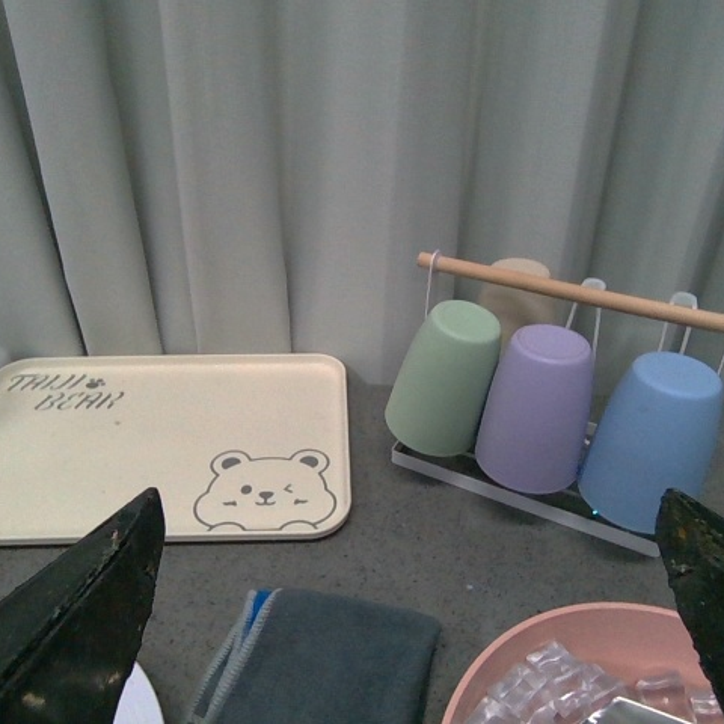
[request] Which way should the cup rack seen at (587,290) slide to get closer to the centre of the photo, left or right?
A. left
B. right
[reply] A
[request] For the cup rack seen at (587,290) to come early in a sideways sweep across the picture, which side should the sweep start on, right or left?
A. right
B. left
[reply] A
